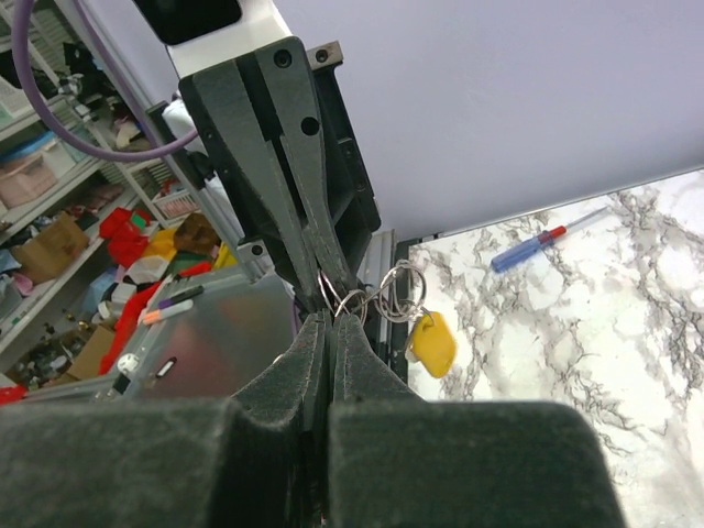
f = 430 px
In this image, the depth of the spot at pixel column 50, row 365 is roughly 81.2 inches.
The camera is separated from the spot at pixel column 12, row 193 by 78.8 inches.
As the crow flies, the spot at pixel column 362, row 175 to the spot at pixel column 12, row 193 is 95.4 inches.
The distance from the camera to the spot at pixel column 362, row 175 is 8.7 inches.
In the comparison between the spot at pixel column 395, row 28 and the spot at pixel column 79, row 221, the closer to the camera is the spot at pixel column 395, row 28.
The z-distance from the camera to the spot at pixel column 537, row 47 is 24.2 inches.
